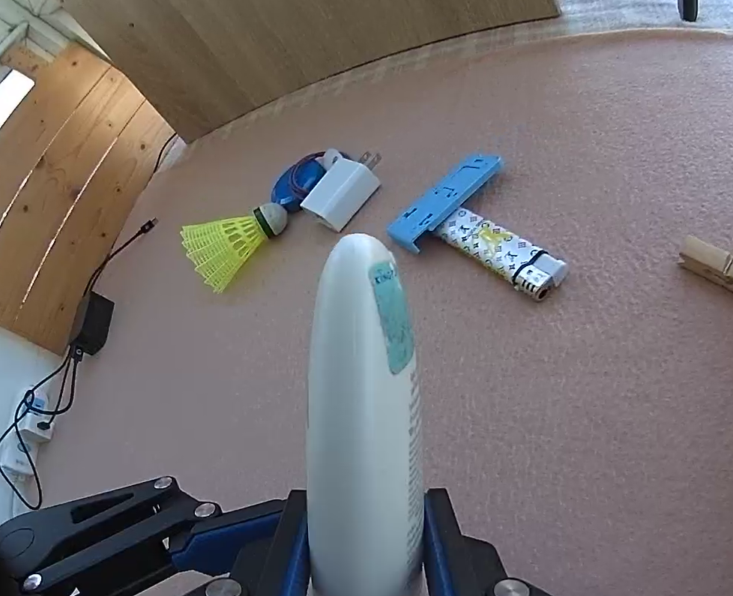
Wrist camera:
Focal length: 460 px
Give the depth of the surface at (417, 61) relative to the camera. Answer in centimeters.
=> About 39.7 centimeters.
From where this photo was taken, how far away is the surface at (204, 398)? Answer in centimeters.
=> About 32.0 centimeters.
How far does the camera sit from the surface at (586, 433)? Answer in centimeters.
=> About 16.7 centimeters.
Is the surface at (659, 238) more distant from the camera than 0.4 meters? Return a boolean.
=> False
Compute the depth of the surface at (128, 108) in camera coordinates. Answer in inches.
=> About 25.6 inches.
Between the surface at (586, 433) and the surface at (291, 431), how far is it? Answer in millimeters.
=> About 162 millimeters.
